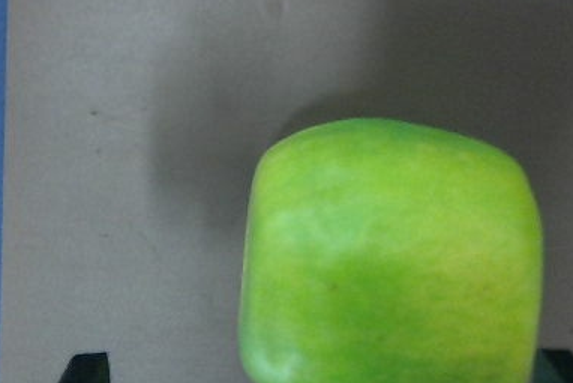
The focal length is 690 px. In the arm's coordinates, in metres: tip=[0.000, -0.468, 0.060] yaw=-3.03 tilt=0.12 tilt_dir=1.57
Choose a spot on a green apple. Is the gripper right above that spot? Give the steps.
Green apple: pixel (392, 289)
Spot straight below the gripper: (324, 360)
Gap right in the image ≈ 0.014 m
Gap up in the image ≈ 0.023 m
Image right, in the arm's axes = (cos(yaw), sin(yaw)) = (cos(-3.03), sin(-3.03)) = (-0.994, -0.111)
Image up, in the arm's axes = (-sin(yaw), cos(yaw)) = (0.111, -0.994)
Move = gap right × image right + gap up × image up = 0.014 × (-0.994, -0.111) + 0.023 × (0.111, -0.994) = (-0.011, -0.024) m
Goal = tip + move = (0.000, -0.468) + (-0.011, -0.024) = (-0.011, -0.492) m
Length of the move = √((-0.011)² + (-0.024)²) = 0.026 m
Lined up (within 0.02 m)? 0.026 ≥ 0.02, so no
